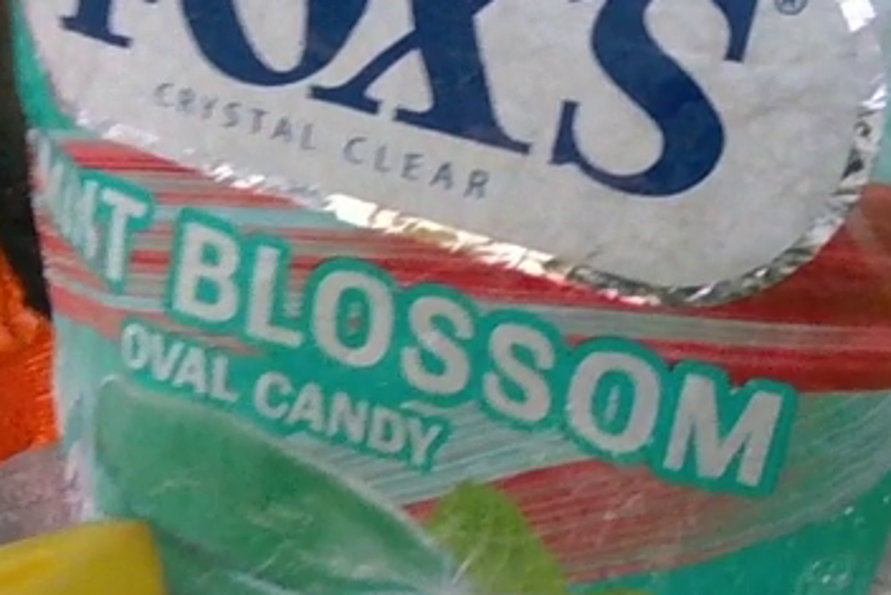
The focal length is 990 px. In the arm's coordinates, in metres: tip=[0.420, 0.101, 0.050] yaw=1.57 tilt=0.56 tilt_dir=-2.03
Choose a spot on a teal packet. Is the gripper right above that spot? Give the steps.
Teal packet: pixel (522, 231)
Going straight down, the gripper lands at: (574, 562)
Gap right in the image ≈ -0.004 m
Gap up in the image ≈ 0.033 m
Image right, in the arm's axes = (cos(yaw), sin(yaw)) = (cos(1.57), sin(1.57)) = (0.001, 1.000)
Image up, in the arm's axes = (-sin(yaw), cos(yaw)) = (-1.000, 0.001)
Move = gap right × image right + gap up × image up = -0.004 × (0.001, 1.000) + 0.033 × (-1.000, 0.001) = (-0.033, -0.004) m
Target = tip + move = (0.420, 0.101) + (-0.033, -0.004) = (0.387, 0.097) m
Length of the move = √((-0.033)² + (-0.004)²) = 0.033 m
Lined up (within 0.02 m)? 0.033 ≥ 0.02, so no
